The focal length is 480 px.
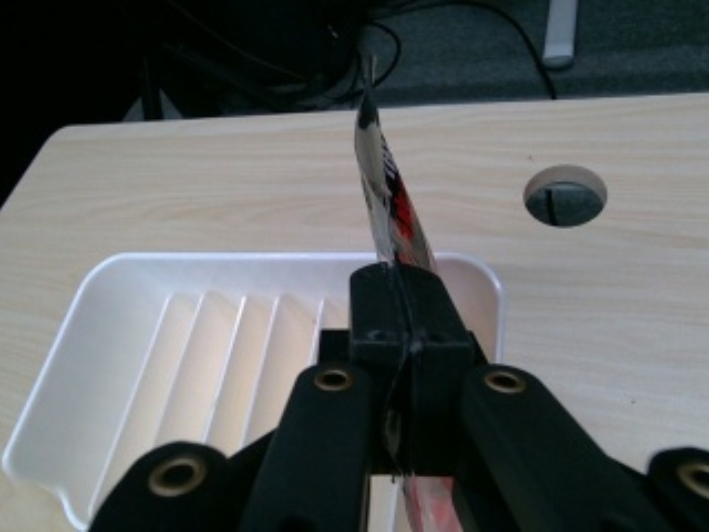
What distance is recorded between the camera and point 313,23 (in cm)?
125.8

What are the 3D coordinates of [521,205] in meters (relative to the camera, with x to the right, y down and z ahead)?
(0.109, -0.040, 0.317)

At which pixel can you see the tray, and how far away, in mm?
(94, 355), 271 mm

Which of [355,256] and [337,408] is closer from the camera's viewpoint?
[337,408]

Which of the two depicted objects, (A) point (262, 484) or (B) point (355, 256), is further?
(B) point (355, 256)

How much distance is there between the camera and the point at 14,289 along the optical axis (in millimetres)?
435

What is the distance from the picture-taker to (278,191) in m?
0.391

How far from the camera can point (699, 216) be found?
280 millimetres

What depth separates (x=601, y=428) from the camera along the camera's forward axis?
0.800 ft

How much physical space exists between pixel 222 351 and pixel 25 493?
0.196 m

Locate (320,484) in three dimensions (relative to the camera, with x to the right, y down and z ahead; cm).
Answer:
(-0.4, 2.4, 5.2)

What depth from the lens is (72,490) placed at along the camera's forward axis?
25.6 centimetres

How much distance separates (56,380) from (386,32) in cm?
141.3

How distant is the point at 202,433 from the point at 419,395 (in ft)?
0.688

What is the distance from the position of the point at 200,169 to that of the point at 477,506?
0.419m

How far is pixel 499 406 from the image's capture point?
0.066 meters

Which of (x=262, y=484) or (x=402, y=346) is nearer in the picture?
(x=262, y=484)

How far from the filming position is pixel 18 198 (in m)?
0.506

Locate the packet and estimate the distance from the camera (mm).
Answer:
[388, 193], 113 mm
